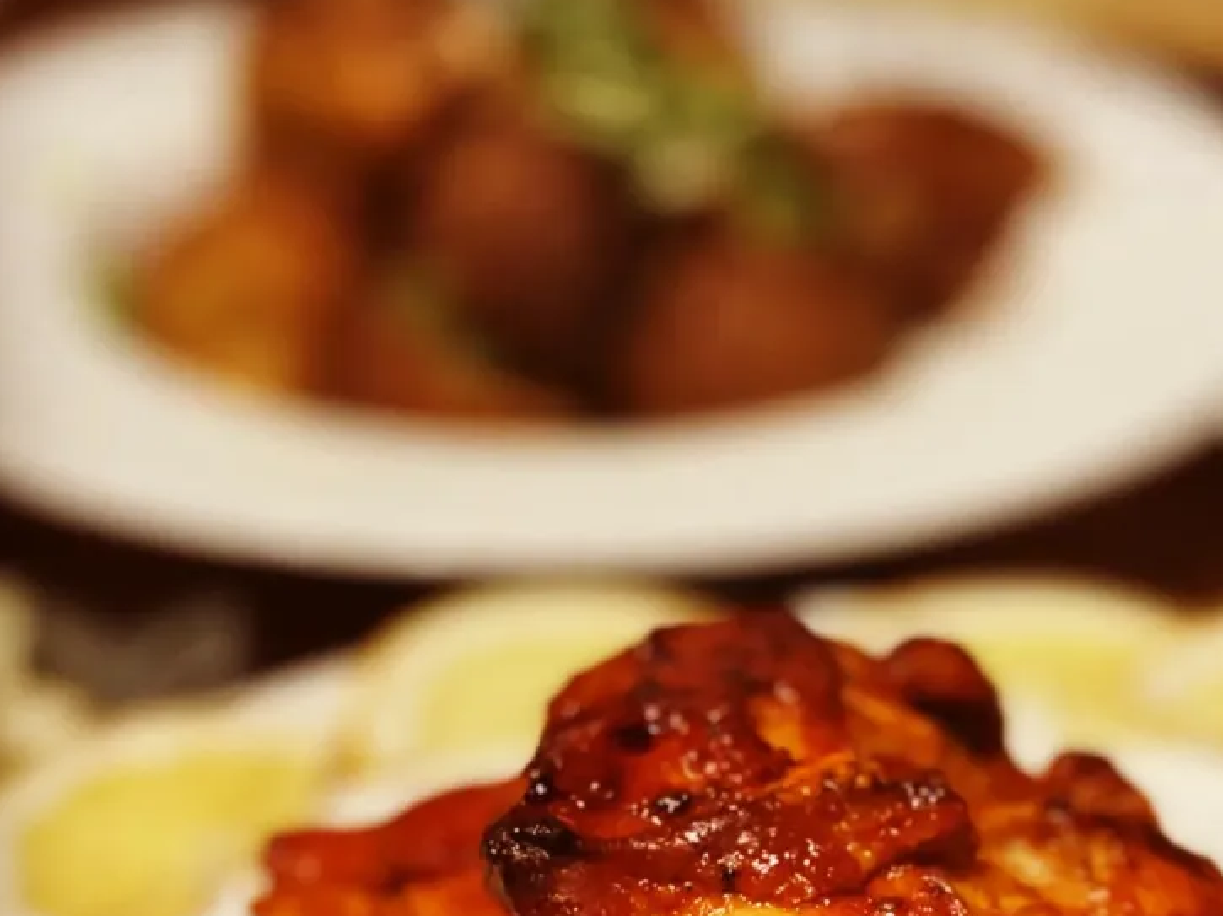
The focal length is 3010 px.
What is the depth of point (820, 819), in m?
0.27
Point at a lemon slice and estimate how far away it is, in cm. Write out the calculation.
Pixel: (1023, 640)
Endpoints: (800, 603), (1147, 660)
Span in pixels = √((1147 - 800)² + (660 - 603)²) = 352 px
Actual span ≈ 5.3 cm
Distance = focal length · actual span / span in pixels = 3010 · 5.3 / 352 = 45.3 cm
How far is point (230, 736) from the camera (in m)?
0.42
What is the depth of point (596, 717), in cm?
27.7
